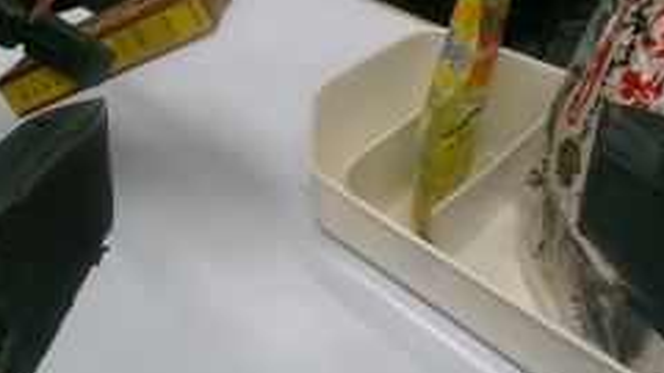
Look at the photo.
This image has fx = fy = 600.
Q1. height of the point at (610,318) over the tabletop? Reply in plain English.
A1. Relative to the tabletop, the height of the point at (610,318) is 2.1 in.

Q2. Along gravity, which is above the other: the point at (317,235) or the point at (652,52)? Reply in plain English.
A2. Of the point at (317,235) and the point at (652,52), the point at (652,52) is higher.

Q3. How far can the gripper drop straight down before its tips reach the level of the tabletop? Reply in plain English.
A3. To bring its tips level with the tabletop, the hand must descend 8.1 in.

